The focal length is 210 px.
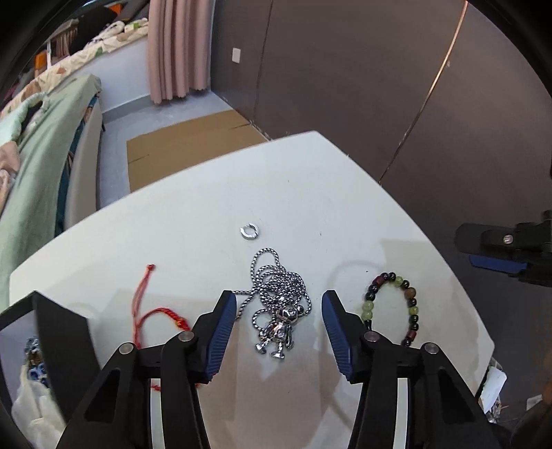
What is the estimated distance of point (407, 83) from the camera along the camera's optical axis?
1.133 ft

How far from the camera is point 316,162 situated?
0.721ft

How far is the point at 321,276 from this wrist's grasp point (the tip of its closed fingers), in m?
0.04

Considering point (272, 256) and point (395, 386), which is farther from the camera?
point (272, 256)

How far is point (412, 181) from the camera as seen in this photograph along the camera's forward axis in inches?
18.96

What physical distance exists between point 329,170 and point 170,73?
55.61 inches

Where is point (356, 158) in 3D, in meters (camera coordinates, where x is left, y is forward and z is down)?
(-0.252, 0.615, -0.263)

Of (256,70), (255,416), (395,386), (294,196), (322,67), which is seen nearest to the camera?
(395,386)

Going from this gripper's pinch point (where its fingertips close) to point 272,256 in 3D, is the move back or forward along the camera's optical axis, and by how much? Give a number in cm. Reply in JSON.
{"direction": "forward", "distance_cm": 2.6}

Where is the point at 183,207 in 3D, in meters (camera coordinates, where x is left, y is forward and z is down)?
(0.080, 0.167, -0.028)

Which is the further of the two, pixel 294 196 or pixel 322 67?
pixel 322 67

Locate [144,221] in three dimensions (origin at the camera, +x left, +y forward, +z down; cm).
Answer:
(11.3, 15.4, -1.5)

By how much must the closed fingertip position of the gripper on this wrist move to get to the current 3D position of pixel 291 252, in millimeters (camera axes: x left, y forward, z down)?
(-10, 30, -25)

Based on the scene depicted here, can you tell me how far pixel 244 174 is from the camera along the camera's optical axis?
0.20m

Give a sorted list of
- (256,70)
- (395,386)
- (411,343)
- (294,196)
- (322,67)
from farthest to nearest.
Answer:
1. (256,70)
2. (322,67)
3. (294,196)
4. (411,343)
5. (395,386)

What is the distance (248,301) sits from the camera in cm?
13.7

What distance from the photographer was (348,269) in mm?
160

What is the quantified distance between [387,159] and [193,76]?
1.39m

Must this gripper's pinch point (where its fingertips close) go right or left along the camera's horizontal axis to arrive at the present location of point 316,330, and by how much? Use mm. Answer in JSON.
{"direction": "right", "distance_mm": 27}

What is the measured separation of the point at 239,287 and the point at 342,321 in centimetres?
7.7

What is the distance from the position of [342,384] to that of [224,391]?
0.08 m

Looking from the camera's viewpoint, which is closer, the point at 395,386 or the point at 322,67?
the point at 395,386

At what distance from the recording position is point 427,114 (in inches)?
13.81

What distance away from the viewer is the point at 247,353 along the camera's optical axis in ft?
0.39

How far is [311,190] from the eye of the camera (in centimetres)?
19.7

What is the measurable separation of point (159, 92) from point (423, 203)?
1540 mm

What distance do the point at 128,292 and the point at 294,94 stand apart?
849 mm
